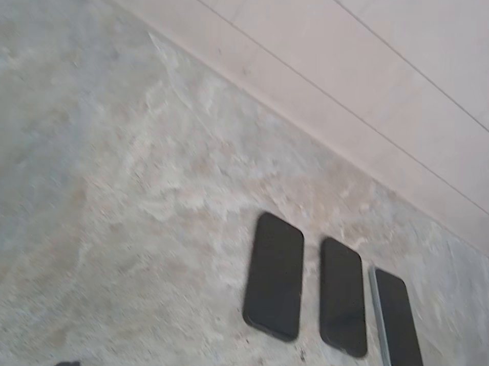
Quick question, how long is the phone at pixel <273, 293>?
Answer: 14.5 centimeters
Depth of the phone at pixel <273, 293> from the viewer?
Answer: 41.0 centimeters
